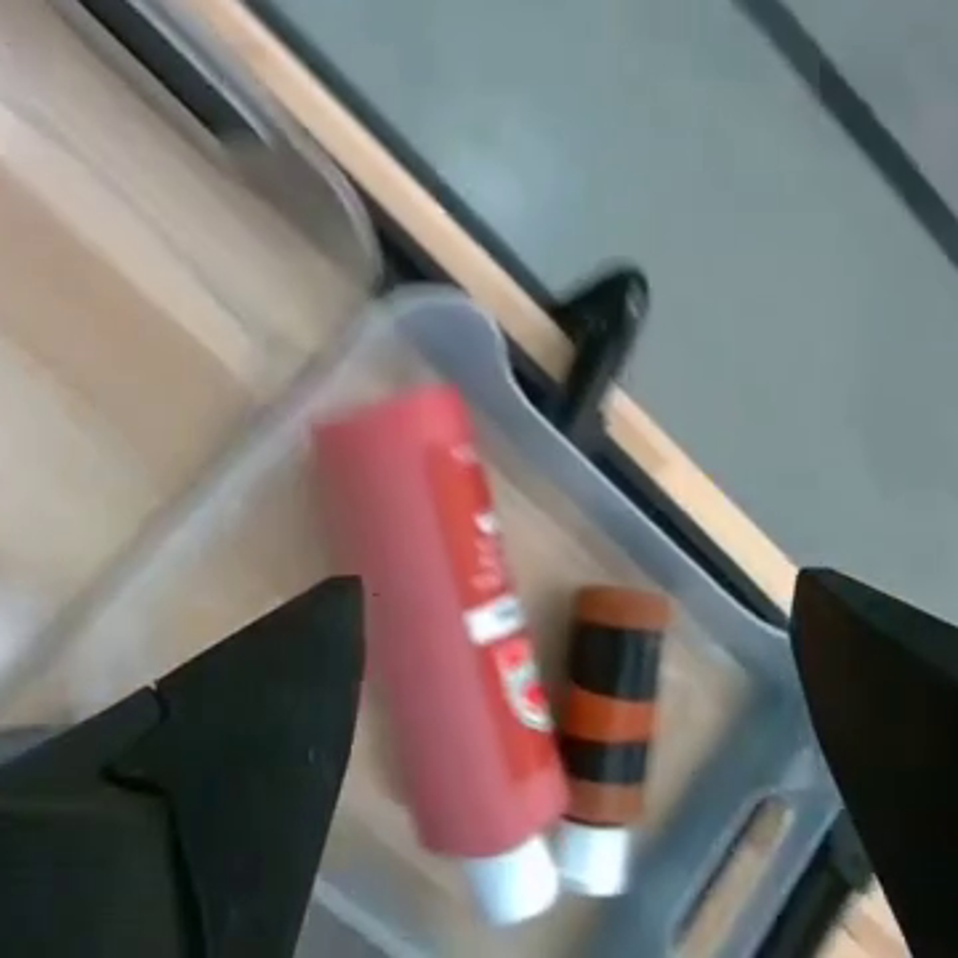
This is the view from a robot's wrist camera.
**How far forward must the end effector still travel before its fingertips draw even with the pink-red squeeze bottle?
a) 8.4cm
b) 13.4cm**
b

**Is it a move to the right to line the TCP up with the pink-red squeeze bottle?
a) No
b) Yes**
a

